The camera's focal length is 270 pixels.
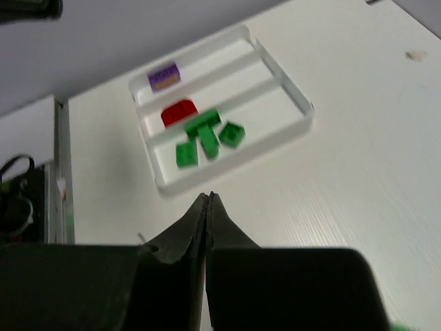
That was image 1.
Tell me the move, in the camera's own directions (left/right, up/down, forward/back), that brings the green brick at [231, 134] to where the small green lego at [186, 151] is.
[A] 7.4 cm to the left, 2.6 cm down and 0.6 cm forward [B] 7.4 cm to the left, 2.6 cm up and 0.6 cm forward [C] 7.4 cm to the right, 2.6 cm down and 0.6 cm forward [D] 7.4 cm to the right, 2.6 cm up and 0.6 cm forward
[A]
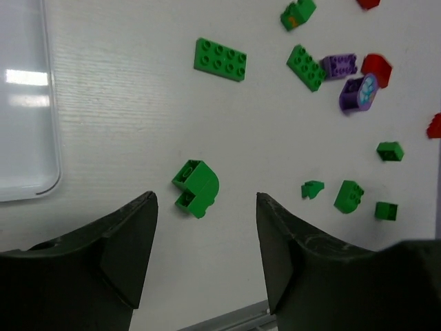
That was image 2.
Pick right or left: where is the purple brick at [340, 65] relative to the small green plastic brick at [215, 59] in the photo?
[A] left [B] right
[B]
